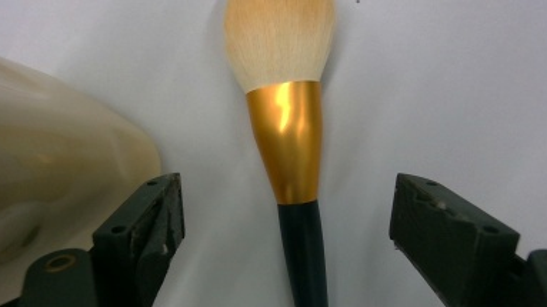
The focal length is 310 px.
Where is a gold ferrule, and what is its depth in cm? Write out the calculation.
Location: (284, 103)
Edges: (282, 83), (303, 202)
Apparent size = √((303 - 282)² + (202 - 83)²) = 121 px
True size ≈ 4.6 cm
Depth = focal length · true size / apparent size = 310 · 4.6 / 121 = 11.8 cm
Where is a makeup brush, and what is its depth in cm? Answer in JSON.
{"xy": [279, 30], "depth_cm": 10.9}
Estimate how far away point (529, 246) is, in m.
0.131
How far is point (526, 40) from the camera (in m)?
0.127
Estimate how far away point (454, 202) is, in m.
0.076
